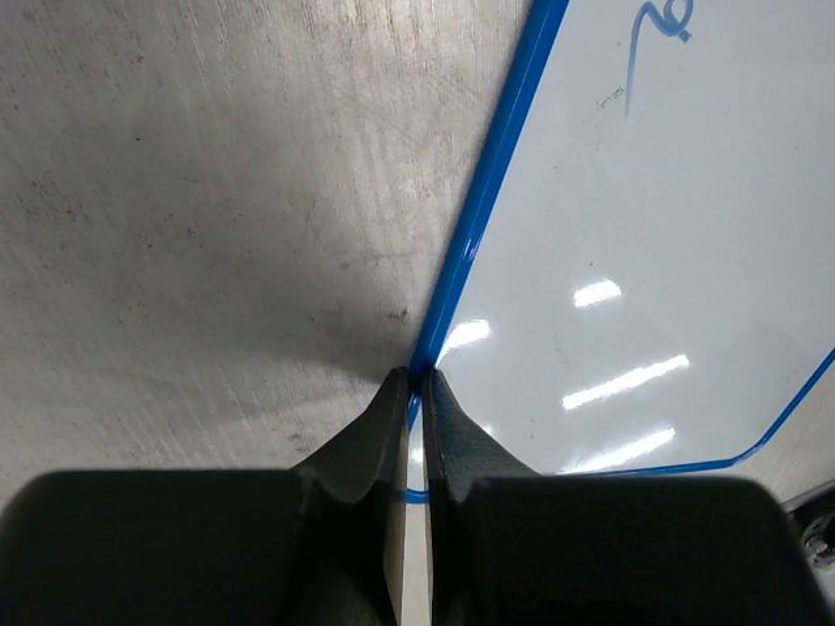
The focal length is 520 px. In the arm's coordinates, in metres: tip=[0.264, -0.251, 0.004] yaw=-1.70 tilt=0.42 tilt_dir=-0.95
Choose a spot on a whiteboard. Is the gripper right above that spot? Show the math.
Whiteboard: pixel (642, 325)
Going straight down, the gripper lands at: (396, 382)
Error right in the picture ≈ 0.083 m
Error up in the picture ≈ 0.006 m
Picture right, in the arm's axes = (cos(yaw), sin(yaw)) = (cos(-1.70), sin(-1.70)) = (-0.129, -0.992)
Picture up, in the arm's axes = (-sin(yaw), cos(yaw)) = (0.992, -0.129)
Move = error right · picture right + error up · picture up = 0.083 · (-0.129, -0.992) + 0.006 · (0.992, -0.129) = (-0.005, -0.083) m
Target = tip + move = (0.264, -0.251) + (-0.005, -0.083) = (0.259, -0.334) m
Distance to move = √((-0.005)² + (-0.083)²) = 0.083 m
Lined up (within 0.02 m)? 0.083 ≥ 0.02, so no
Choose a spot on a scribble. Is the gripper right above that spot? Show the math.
Scribble: pixel (671, 26)
Going straight down, the gripper lands at: (396, 382)
Error right in the picture ≈ 0.065 m
Error up in the picture ≈ 0.091 m
Picture right, in the arm's axes = (cos(yaw), sin(yaw)) = (cos(-1.70), sin(-1.70)) = (-0.129, -0.992)
Picture up, in the arm's axes = (-sin(yaw), cos(yaw)) = (0.992, -0.129)
Move = error right · picture right + error up · picture up = 0.065 · (-0.129, -0.992) + 0.091 · (0.992, -0.129) = (0.082, -0.076) m
Target = tip + move = (0.264, -0.251) + (0.082, -0.076) = (0.346, -0.327) m
Distance to move = √(0.082² + (-0.076)²) = 0.112 m
Lined up (within 0.02 m)? 0.112 ≥ 0.02, so no
